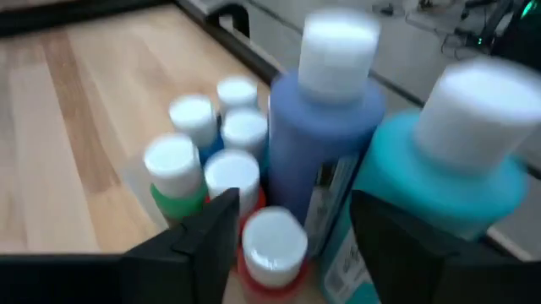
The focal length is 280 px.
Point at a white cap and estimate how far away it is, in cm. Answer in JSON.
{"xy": [275, 240], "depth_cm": 12.0}
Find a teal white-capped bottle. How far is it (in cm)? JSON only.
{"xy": [440, 169], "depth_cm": 8.5}
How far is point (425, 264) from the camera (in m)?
0.062
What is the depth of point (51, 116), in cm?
30.8
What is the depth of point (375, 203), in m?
0.089
